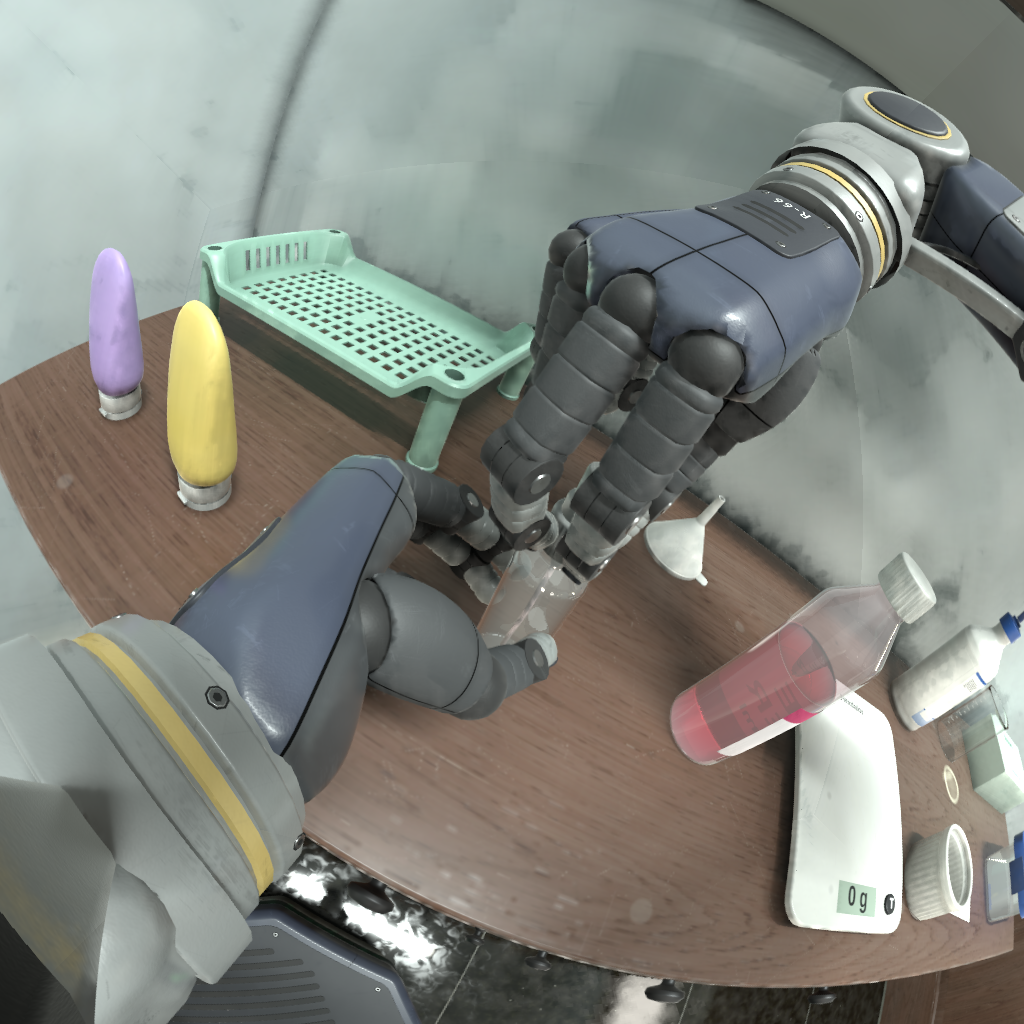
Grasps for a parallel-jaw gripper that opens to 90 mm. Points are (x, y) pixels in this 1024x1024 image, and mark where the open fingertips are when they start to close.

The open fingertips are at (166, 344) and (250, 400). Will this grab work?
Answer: Yes

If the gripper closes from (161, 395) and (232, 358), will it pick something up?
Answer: Yes

